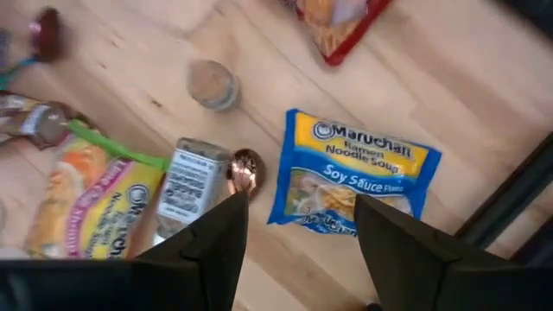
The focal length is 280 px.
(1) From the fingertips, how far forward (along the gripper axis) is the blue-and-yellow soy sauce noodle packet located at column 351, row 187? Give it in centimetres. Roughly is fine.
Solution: 12 centimetres.
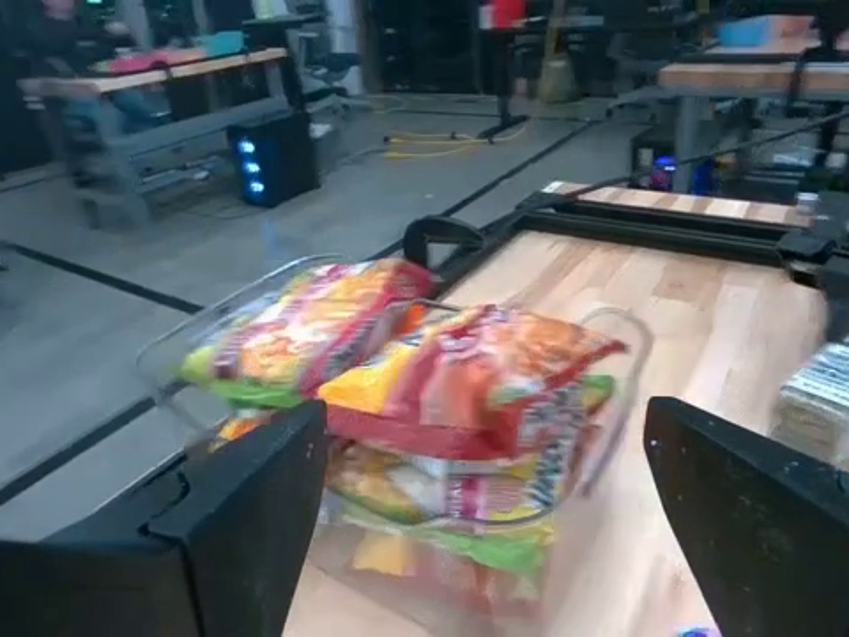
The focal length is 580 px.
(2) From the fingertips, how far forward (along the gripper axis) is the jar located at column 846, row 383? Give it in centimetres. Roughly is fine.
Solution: 22 centimetres.
